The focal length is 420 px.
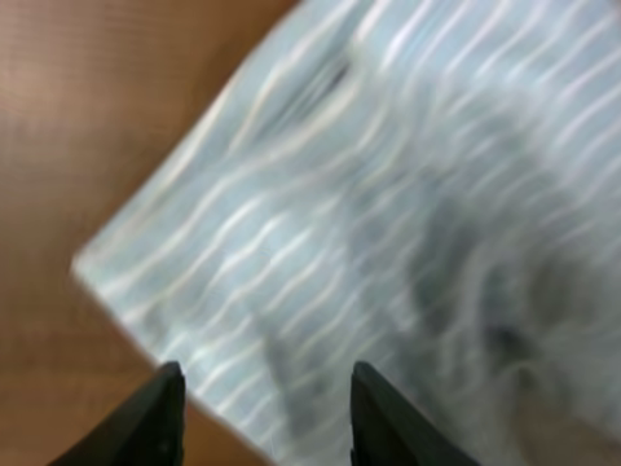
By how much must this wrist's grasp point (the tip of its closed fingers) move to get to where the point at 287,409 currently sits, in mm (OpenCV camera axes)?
(1, 32, 62)

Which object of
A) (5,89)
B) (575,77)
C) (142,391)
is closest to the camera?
(142,391)

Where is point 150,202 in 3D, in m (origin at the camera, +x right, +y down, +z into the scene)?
(-0.051, -0.010, 0.130)

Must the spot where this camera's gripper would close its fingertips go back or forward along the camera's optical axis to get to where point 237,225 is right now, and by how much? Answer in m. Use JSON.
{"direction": "forward", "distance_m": 0.043}

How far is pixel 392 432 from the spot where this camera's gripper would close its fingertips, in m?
0.04

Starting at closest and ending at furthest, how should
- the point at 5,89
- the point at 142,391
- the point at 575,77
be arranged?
the point at 142,391 → the point at 5,89 → the point at 575,77

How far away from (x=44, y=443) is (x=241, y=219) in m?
0.11

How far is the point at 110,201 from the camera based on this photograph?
128 mm

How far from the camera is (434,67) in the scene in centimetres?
13.9

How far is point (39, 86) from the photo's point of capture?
0.12 metres

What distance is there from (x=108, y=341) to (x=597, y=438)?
203 mm

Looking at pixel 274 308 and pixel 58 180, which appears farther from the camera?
pixel 274 308

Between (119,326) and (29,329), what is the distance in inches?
1.17

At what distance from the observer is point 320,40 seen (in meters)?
0.13

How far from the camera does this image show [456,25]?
0.450ft

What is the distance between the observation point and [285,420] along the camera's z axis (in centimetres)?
15.8

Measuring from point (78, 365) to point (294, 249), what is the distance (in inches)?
3.34

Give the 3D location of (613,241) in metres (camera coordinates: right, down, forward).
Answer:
(0.113, 0.003, 0.167)

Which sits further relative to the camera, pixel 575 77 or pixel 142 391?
pixel 575 77

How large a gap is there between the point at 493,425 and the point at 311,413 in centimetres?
7.6

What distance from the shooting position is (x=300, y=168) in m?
0.14

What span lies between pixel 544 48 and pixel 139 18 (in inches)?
5.08

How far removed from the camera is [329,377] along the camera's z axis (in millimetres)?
157

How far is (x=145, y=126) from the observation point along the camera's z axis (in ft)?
0.41

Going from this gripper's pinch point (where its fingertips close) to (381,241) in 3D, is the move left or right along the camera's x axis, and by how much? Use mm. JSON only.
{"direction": "right", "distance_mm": 34}

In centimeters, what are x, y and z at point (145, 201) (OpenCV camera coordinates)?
(-5.3, -1.0, 13.0)
